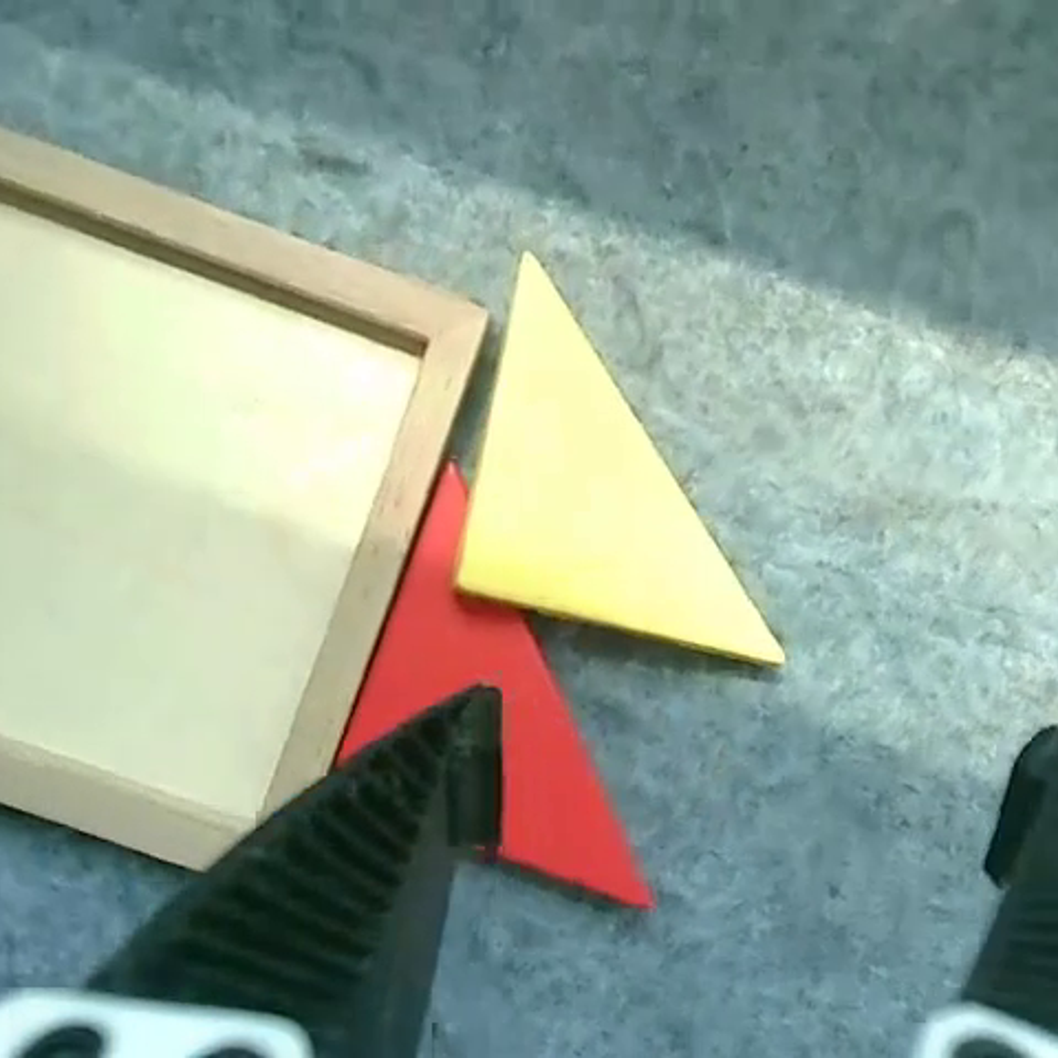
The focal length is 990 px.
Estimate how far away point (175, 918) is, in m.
0.085
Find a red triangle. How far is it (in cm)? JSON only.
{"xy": [549, 772], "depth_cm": 19.4}
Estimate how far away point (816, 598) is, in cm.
20.8
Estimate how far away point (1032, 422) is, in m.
0.213
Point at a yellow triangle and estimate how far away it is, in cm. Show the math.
Pixel: (583, 497)
Endpoints: (457, 581), (659, 455)
Apparent size = √((659 − 457)² + (581 − 455)²) = 238 px
Actual size ≈ 4.7 cm
Distance = focal length × actual size / apparent size = 990 × 4.7 / 238 = 19.6 cm
